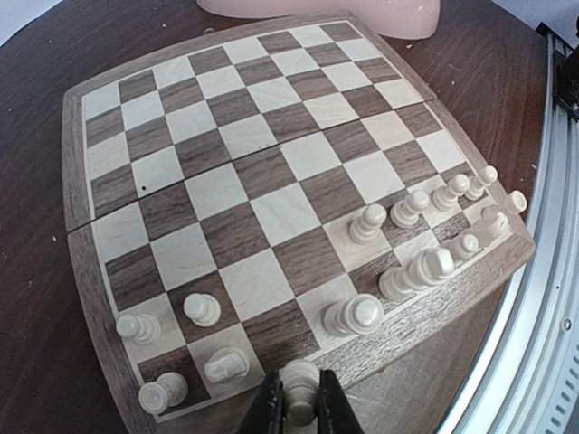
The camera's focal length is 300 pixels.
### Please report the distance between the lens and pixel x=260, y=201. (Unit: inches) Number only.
6.7

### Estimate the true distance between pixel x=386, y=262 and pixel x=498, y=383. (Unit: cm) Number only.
12.9

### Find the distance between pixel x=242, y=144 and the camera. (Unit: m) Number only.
0.183

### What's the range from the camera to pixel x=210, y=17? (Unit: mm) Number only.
275

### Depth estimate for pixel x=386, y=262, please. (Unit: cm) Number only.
16.4

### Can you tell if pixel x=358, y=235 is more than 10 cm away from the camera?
Yes.

